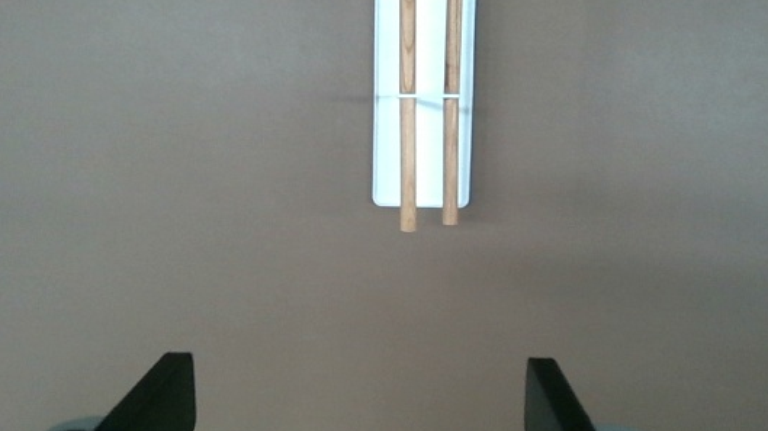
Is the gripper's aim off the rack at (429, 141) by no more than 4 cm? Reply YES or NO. NO
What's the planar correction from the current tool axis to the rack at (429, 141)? right 1.7 in, up 2.5 in
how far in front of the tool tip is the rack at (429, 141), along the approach 16.7 in
